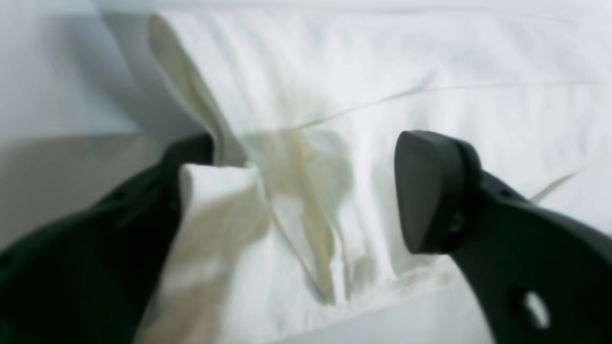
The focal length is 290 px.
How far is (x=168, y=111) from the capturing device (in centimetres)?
11.7

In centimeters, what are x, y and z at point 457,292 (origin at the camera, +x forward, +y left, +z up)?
(17.7, -9.5, -7.6)

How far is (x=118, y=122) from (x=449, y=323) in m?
0.210

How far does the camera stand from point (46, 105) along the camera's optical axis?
0.103 meters

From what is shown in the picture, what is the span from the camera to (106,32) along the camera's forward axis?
10.7 centimetres

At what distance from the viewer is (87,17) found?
104 mm

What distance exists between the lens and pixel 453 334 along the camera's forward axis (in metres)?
0.181

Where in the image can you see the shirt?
[343,107]

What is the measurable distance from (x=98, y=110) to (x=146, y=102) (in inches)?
0.64

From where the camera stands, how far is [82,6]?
0.103 metres

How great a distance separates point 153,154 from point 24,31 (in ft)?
0.186

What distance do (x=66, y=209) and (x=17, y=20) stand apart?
6.7 cm

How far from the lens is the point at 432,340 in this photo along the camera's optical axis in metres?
0.175

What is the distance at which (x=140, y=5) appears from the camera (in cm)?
10.9

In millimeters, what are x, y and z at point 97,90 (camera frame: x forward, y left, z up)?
(108, 76, 30)
